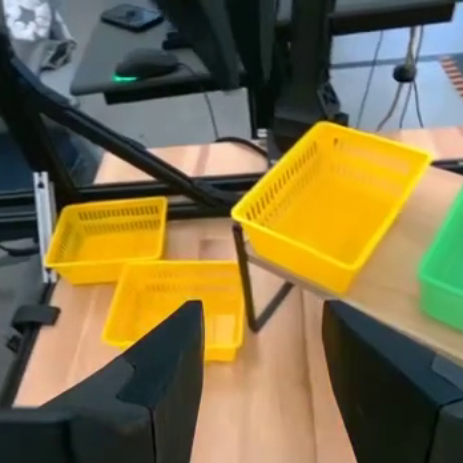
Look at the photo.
Operator: Euclidean distance, fingertips → the yellow basket at 318,210? Reply in plain English.
Robot: The straight-line distance between the gripper tips and the yellow basket at 318,210 is 321 mm.
